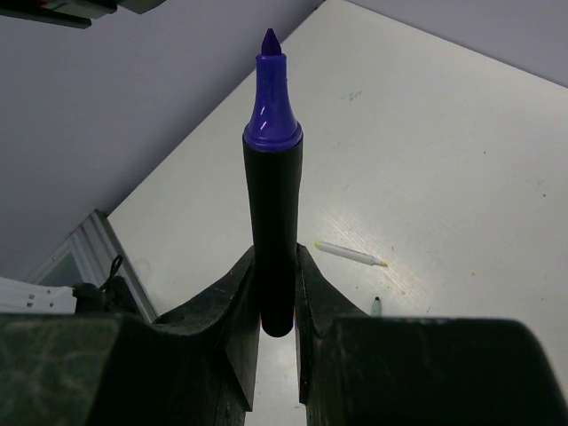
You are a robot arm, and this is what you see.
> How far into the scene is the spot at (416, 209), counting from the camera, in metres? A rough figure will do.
0.51 metres
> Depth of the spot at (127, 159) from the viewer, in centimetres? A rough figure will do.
76 centimetres
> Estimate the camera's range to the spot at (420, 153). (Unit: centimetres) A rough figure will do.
54 centimetres
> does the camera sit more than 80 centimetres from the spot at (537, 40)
nope
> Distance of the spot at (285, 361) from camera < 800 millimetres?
yep
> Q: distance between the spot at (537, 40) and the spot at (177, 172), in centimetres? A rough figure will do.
65 centimetres
